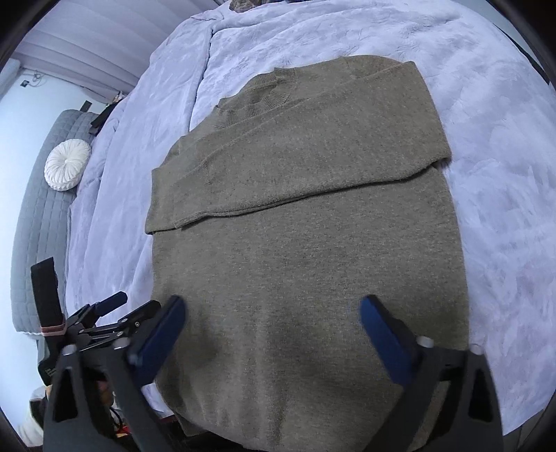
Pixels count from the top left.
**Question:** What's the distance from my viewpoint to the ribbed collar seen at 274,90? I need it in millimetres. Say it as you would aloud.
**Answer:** Two hundred sixty-three millimetres.

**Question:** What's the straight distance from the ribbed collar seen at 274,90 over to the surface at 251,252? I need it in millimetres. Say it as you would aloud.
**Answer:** Two hundred thirty-six millimetres.

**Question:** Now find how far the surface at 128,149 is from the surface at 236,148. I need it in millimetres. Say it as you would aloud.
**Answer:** Four hundred seventy millimetres.

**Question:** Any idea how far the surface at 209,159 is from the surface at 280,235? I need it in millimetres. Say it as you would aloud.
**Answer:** One hundred sixty-eight millimetres.

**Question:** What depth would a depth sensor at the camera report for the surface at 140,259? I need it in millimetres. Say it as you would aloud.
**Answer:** Three hundred fifty-seven millimetres.

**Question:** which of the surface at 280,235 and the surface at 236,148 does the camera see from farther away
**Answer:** The surface at 236,148.

